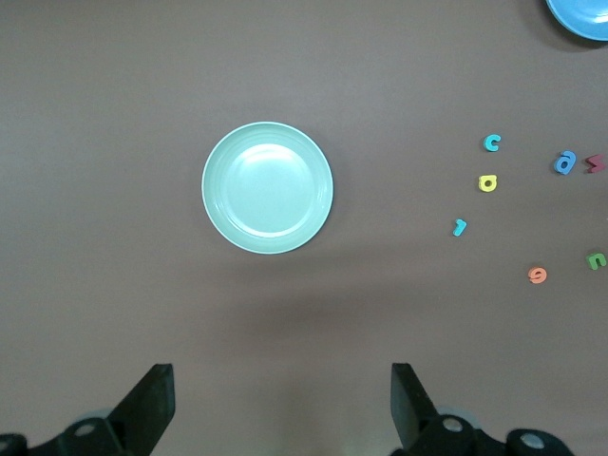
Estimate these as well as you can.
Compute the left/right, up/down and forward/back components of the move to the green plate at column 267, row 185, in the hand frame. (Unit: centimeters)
5.1 left, then 9.8 up, then 41.3 forward
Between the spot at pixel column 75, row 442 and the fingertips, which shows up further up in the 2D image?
the fingertips
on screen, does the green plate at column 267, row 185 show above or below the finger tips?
above
